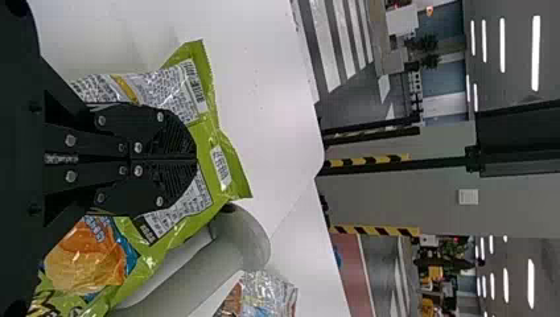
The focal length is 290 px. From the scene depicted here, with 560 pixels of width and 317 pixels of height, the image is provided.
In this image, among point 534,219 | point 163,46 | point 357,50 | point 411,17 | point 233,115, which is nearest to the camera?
point 163,46

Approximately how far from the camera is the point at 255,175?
41.2 centimetres

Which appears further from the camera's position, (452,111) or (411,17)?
(452,111)

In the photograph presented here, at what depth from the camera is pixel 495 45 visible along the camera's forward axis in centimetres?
745.6

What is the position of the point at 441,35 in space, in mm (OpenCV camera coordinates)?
(6920, -5387, 12523)

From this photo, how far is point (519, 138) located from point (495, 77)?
8.234 m

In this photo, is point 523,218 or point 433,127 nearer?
point 523,218

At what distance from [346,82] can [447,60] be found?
37.728 feet

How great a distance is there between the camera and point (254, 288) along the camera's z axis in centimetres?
40.0

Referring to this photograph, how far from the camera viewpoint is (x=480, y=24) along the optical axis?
907.1cm

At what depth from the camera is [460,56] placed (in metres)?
12.509

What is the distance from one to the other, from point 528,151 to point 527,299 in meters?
7.948

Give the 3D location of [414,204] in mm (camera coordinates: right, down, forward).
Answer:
(1036, 375, 2286)

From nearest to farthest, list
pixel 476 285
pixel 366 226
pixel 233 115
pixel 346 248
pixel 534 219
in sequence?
pixel 233 115 < pixel 534 219 < pixel 366 226 < pixel 346 248 < pixel 476 285

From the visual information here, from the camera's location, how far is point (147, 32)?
0.274 m

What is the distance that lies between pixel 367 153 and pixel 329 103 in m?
0.856

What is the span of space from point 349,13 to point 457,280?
1170.3 centimetres

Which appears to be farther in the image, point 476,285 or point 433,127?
point 476,285

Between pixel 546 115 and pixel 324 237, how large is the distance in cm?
120.6

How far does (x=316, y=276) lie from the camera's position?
2.275 ft

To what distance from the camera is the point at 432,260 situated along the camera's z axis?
889.4 centimetres

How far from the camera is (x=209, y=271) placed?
0.250 m

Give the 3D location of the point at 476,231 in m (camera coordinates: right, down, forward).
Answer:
(1.435, 0.559, 2.131)
